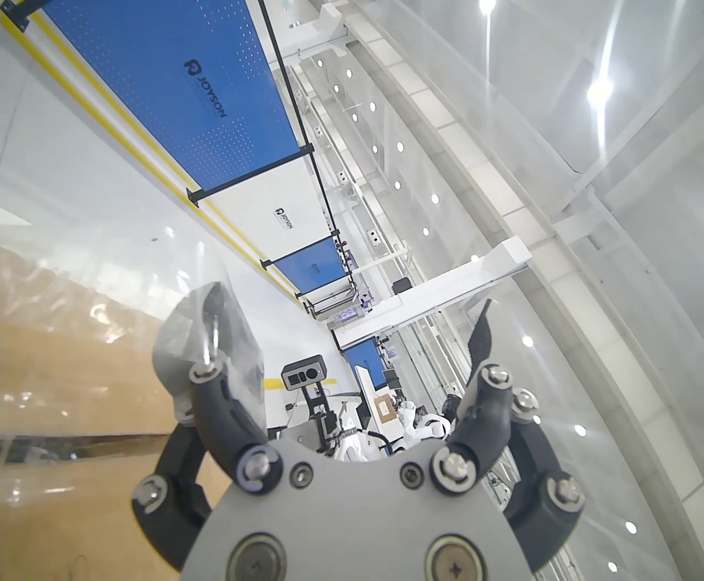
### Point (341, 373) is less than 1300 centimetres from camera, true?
Yep.

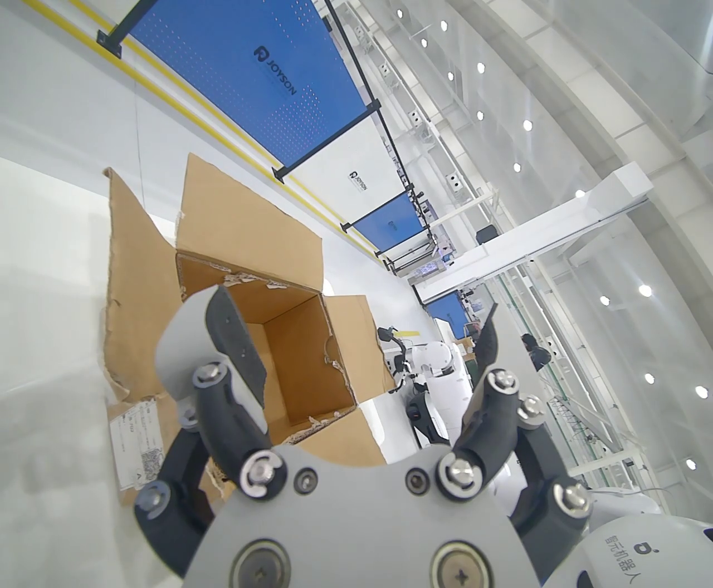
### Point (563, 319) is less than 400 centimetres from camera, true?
Nope.

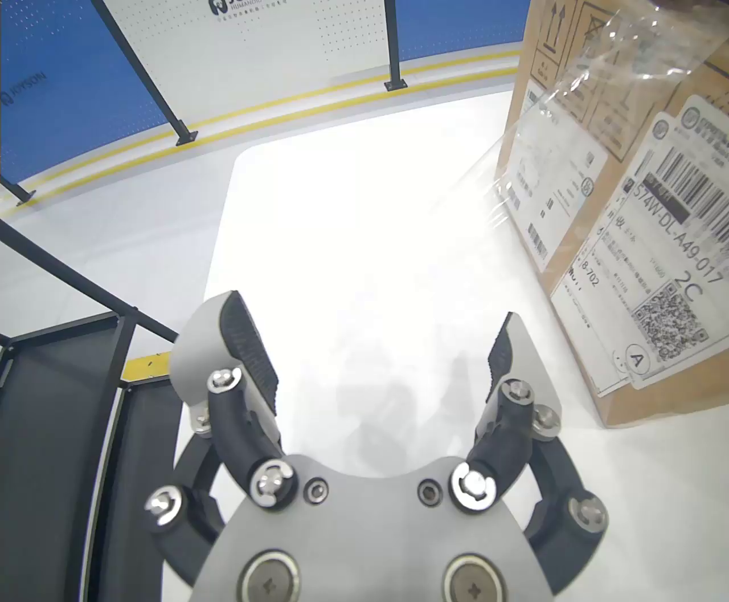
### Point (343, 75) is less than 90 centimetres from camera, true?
Nope.

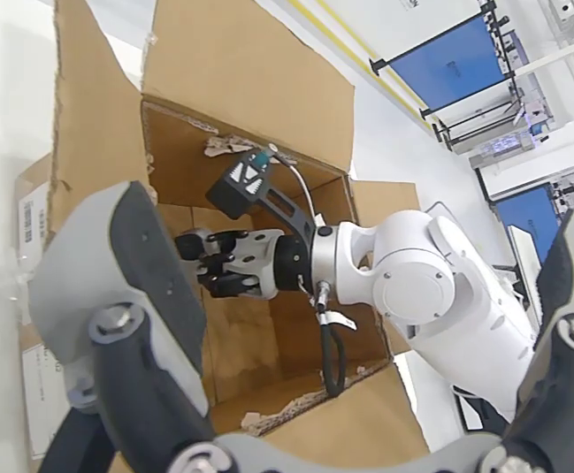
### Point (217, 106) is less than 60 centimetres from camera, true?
Yep.

